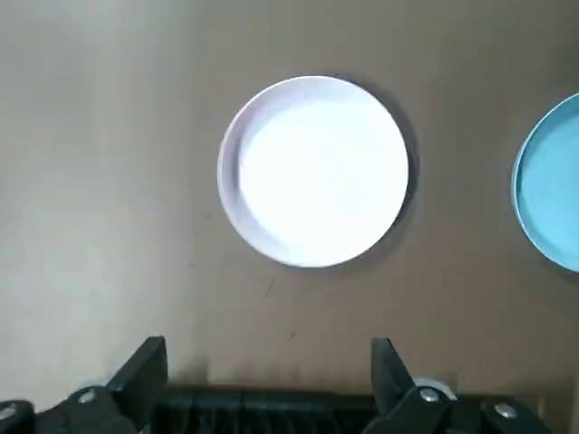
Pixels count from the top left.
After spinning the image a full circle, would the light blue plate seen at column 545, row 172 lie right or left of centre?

right

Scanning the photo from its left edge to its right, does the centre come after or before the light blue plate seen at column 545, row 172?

before

